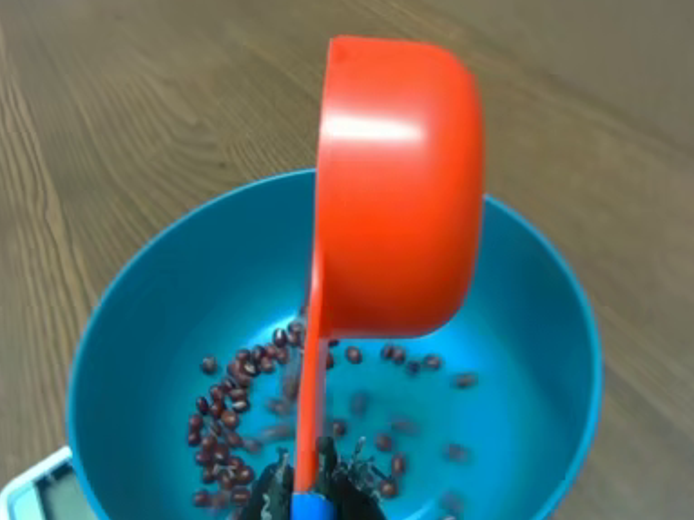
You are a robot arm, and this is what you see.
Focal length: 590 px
- nearer to lens (point (84, 303) / point (395, 124)): point (395, 124)
- point (571, 100) camera distance: 44.8 cm
- depth separation point (345, 212) to point (151, 220): 29.6 cm
- depth at point (658, 194): 36.8 cm
- lens-to-point (308, 66) distance: 52.3 cm
